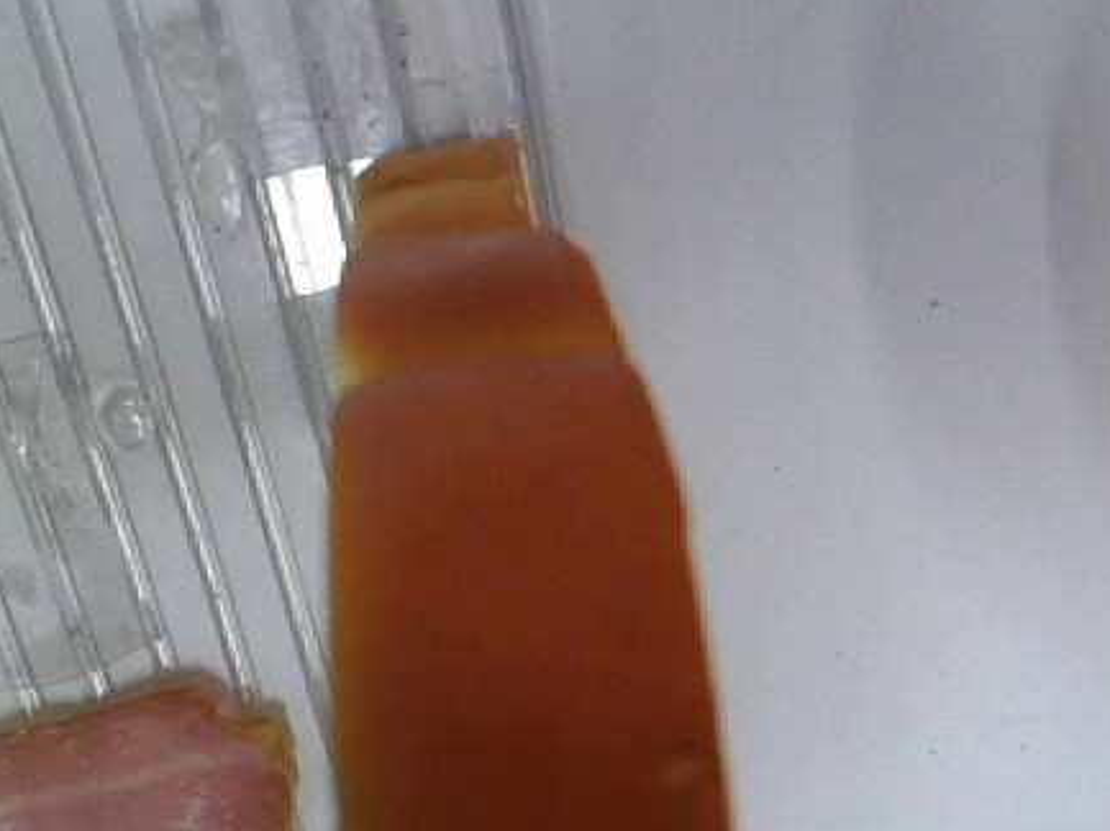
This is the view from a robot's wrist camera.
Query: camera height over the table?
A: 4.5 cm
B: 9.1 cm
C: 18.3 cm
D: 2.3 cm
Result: C
